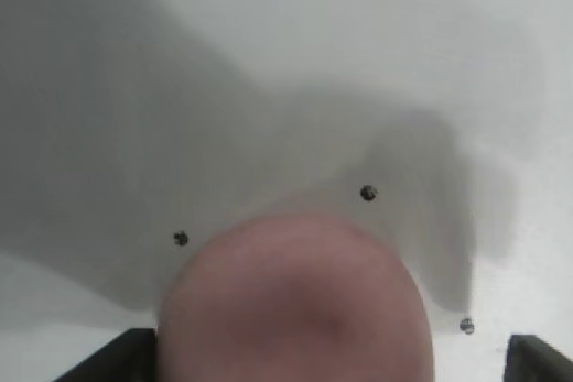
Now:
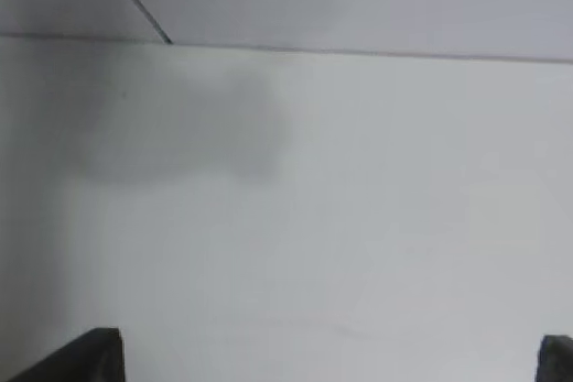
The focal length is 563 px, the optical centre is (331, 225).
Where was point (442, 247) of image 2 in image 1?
out of view
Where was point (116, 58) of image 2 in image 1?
out of view
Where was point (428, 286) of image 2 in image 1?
out of view
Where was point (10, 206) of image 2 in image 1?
out of view
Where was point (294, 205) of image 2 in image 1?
out of view
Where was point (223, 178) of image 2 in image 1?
out of view
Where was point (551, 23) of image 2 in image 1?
out of view
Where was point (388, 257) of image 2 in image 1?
out of view
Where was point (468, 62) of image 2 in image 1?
out of view
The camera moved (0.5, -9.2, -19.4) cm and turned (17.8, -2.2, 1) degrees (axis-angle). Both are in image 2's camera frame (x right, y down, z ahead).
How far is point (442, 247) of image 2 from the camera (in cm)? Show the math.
Same point in image 1: out of view, so can't triangulate
Depth ≈ 33.6 cm
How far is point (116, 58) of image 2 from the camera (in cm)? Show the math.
Same point in image 1: out of view, so can't triangulate
Depth ≈ 34.3 cm
